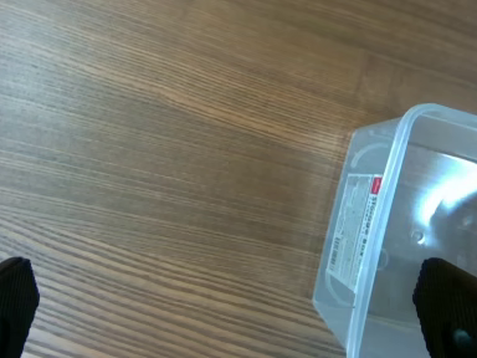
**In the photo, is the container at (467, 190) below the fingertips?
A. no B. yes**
A.

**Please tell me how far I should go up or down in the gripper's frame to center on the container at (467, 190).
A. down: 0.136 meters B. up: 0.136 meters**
A.

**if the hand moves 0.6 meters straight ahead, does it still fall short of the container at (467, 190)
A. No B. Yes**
A.

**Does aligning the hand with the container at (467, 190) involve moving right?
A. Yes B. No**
A.

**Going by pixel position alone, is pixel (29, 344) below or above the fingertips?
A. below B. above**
A.

